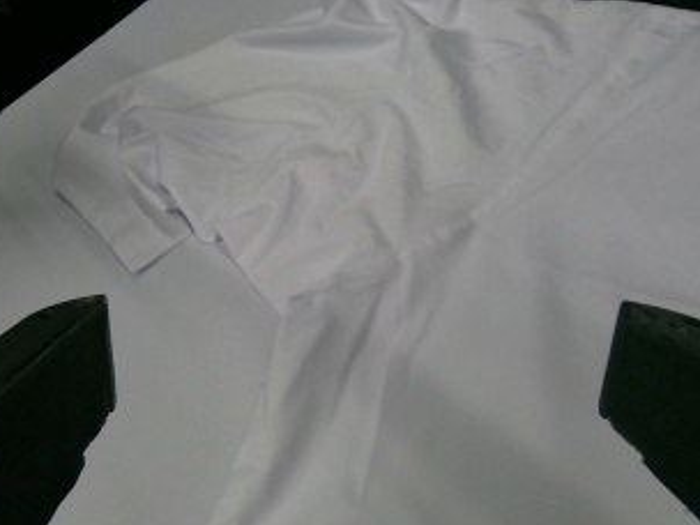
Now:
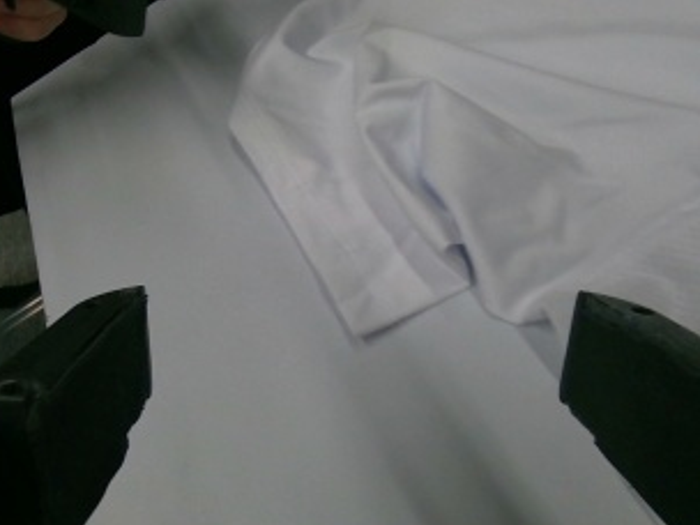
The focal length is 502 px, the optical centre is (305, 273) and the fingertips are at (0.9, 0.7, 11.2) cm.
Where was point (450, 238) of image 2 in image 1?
[168, 205]
